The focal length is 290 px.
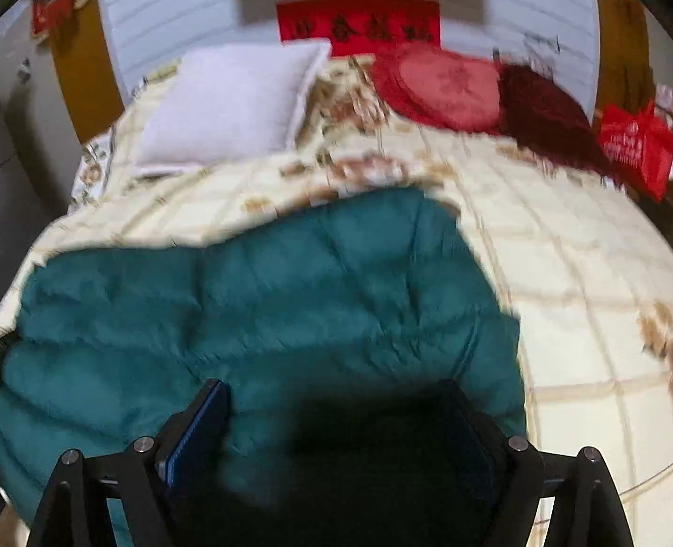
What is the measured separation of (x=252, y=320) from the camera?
0.444 ft

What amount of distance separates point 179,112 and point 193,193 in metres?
0.263

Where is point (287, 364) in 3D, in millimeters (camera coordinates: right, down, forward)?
(-21, 40, 122)

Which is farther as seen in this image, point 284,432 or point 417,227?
point 417,227

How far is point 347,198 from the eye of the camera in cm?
16.9

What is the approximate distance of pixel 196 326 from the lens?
0.452ft

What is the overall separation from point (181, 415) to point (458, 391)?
0.100m

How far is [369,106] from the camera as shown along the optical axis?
0.716 metres

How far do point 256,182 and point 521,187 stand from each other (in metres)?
0.416

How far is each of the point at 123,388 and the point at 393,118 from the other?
844mm

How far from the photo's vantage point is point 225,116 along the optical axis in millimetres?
511

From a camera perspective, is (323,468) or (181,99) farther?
(181,99)

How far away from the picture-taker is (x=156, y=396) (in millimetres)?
108

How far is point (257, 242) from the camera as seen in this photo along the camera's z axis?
162 mm

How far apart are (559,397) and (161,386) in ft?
0.844

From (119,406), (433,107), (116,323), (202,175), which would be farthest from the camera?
(433,107)

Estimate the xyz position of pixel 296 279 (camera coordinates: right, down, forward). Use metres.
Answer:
(-0.021, 0.003, 0.151)

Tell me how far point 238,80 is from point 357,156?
1.108 ft

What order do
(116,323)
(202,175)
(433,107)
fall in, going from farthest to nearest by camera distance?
(433,107) > (202,175) > (116,323)

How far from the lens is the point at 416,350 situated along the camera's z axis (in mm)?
122

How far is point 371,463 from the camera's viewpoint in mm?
93

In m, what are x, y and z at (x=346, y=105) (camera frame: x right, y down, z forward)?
(0.030, -0.460, 0.698)

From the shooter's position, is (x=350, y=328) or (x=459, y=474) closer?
(x=459, y=474)
